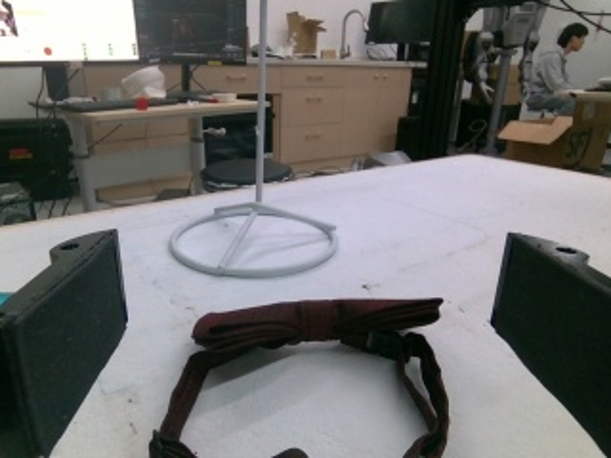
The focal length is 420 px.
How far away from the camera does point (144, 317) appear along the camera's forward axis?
230 mm

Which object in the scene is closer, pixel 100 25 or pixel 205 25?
pixel 100 25

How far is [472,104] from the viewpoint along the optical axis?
349.1cm

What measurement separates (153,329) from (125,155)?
163.4 cm

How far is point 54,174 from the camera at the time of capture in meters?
2.339

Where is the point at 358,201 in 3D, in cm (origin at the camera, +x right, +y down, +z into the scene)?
(5.6, -3.0, 46.1)

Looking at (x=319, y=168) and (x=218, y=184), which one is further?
(x=319, y=168)

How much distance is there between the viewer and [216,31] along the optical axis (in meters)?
1.841

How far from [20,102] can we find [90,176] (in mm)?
1363

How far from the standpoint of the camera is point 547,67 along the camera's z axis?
3168 millimetres

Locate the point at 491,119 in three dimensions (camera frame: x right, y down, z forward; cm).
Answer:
(134.3, -79.9, 314.1)

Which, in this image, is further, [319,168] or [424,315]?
[319,168]

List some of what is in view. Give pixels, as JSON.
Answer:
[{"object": "bow tie", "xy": [312, 325]}]

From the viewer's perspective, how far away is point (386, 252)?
1.092ft

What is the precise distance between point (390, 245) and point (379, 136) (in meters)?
3.163

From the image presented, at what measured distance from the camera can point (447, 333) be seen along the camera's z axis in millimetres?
235

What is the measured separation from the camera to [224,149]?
259.8cm

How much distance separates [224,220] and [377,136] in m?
3.134
